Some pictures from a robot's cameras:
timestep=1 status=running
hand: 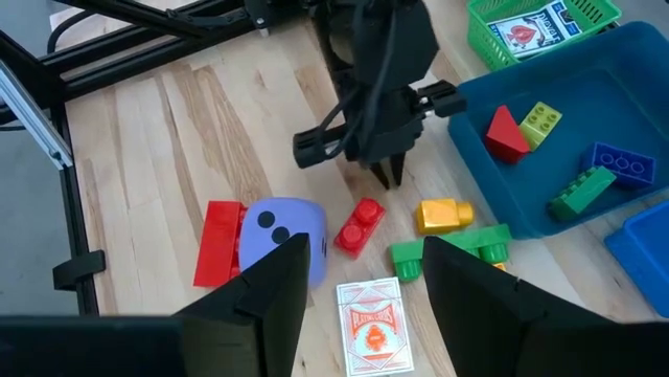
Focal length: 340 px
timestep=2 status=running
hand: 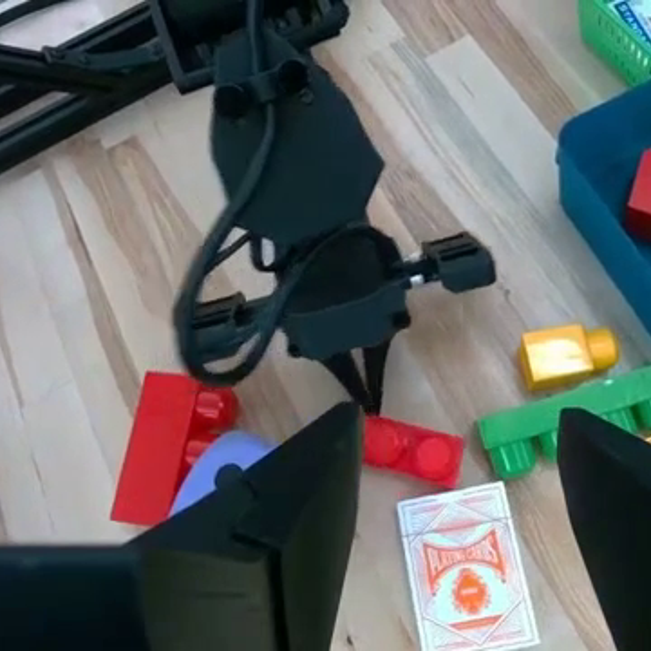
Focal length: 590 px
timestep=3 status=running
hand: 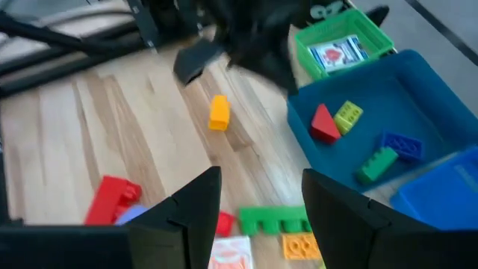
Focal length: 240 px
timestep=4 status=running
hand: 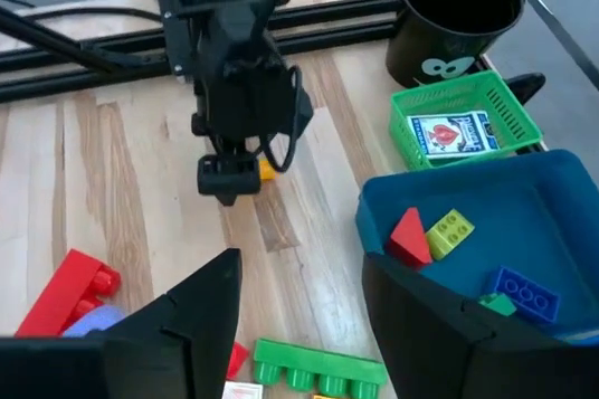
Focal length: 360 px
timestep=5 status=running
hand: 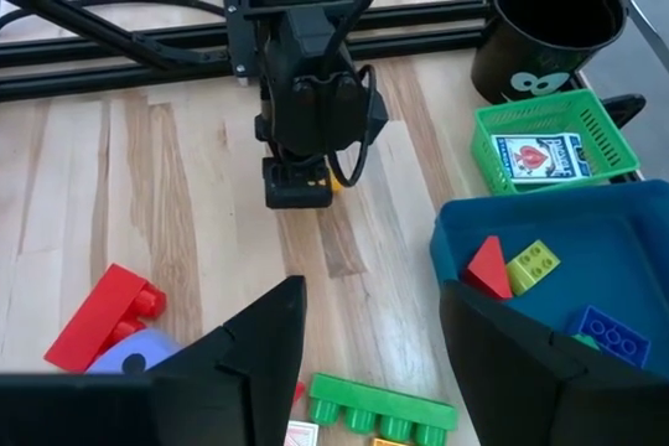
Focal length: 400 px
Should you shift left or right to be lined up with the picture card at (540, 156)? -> Right
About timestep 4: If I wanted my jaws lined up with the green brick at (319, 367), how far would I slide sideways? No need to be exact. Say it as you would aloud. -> Thirty-seven millimetres to the right
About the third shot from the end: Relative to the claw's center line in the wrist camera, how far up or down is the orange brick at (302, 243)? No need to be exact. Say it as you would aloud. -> Two hundred seven millimetres down
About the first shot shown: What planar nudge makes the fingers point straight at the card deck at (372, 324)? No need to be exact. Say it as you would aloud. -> Twenty-eight millimetres to the right, then one hundred ninety-four millimetres down
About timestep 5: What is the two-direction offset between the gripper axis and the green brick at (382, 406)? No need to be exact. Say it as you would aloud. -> Twenty-nine millimetres to the right, then two hundred twelve millimetres down
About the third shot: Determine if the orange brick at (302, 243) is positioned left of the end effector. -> No
